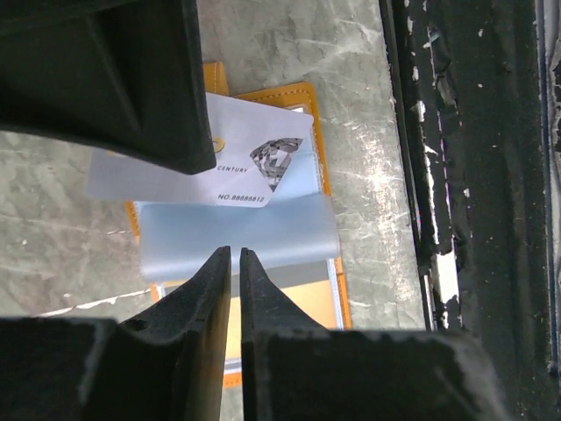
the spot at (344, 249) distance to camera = 210 mm
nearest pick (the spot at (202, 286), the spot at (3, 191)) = the spot at (202, 286)
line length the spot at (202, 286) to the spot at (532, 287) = 205 mm
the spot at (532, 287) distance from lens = 223 mm
